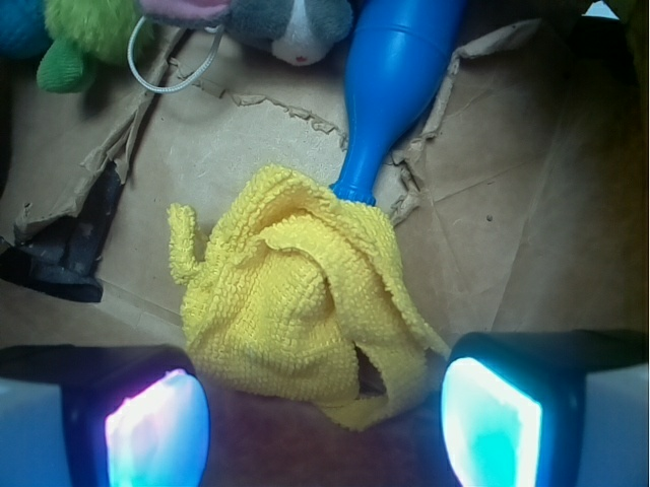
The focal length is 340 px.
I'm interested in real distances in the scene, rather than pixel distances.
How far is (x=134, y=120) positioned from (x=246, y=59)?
0.049 metres

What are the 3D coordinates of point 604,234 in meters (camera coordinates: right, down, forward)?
(0.109, -0.005, 0.115)

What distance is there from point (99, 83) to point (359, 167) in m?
0.115

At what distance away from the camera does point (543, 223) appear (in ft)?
0.392

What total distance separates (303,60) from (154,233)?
8.7cm

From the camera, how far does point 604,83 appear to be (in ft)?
0.368

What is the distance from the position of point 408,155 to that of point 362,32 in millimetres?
43

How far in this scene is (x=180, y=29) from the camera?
0.126 m

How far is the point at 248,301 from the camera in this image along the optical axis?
0.305 feet

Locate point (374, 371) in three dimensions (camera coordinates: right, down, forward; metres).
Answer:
(0.020, 0.038, 0.103)

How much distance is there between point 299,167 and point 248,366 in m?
0.073

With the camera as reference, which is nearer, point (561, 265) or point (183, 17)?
point (183, 17)

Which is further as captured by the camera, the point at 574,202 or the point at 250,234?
the point at 574,202

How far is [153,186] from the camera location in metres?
0.132

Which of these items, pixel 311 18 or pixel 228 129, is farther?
pixel 228 129

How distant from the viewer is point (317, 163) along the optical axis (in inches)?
5.02

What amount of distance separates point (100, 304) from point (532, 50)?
0.197 meters

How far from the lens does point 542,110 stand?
0.117 meters

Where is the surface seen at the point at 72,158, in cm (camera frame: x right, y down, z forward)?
(-9.8, -3.7, 13.4)

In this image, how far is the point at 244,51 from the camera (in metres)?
0.129

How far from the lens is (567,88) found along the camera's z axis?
116mm
